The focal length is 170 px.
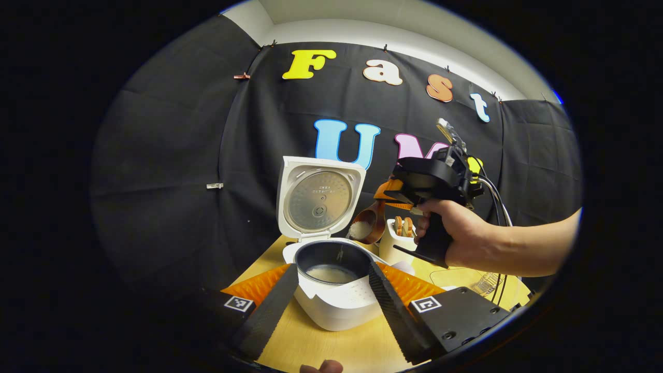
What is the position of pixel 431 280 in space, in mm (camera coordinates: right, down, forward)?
(373, 385, 449)

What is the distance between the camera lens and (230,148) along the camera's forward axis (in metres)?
0.755

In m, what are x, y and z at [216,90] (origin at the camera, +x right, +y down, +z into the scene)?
(-0.603, -0.589, 0.553)

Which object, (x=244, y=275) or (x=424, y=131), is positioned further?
(x=424, y=131)

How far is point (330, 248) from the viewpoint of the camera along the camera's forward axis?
0.473 meters

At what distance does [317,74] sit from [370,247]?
107.6 centimetres

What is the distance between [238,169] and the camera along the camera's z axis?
2.597 ft

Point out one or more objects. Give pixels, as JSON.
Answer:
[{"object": "open rice cooker", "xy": [334, 290]}, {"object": "table", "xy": [332, 342]}]

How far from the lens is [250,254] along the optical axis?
0.862 m

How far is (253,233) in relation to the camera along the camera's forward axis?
861 millimetres

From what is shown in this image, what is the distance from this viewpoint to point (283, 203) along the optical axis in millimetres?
382

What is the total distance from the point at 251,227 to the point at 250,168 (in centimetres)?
38.1

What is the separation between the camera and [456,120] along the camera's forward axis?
71.0 centimetres

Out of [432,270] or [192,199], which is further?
[192,199]

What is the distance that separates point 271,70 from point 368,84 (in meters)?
0.580

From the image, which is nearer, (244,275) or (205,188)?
(244,275)

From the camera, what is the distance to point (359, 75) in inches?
27.81

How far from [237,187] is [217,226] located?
0.939ft
